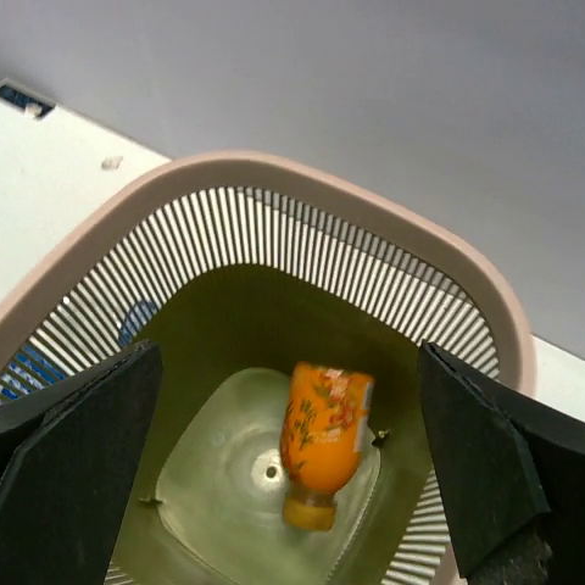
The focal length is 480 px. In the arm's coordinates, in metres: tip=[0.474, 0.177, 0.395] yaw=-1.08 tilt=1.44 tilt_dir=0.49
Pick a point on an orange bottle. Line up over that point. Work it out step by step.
Orange bottle: pixel (326, 419)
Going straight down, the gripper lands at: (287, 500)
Gap right in the image ≈ 0.029 m
Gap up in the image ≈ 0.052 m
Image right, in the arm's axes = (cos(yaw), sin(yaw)) = (cos(-1.08), sin(-1.08)) = (0.471, -0.882)
Image up, in the arm's axes = (-sin(yaw), cos(yaw)) = (0.882, 0.471)
Move = gap right × image right + gap up × image up = 0.029 × (0.471, -0.882) + 0.052 × (0.882, 0.471) = (0.060, -0.001) m
Target = tip + move = (0.474, 0.177) + (0.060, -0.001) = (0.534, 0.176) m
Length of the move = √(0.060² + (-0.001)²) = 0.060 m
Lined up already (within 0.02 m)? 0.060 ≥ 0.02, so no
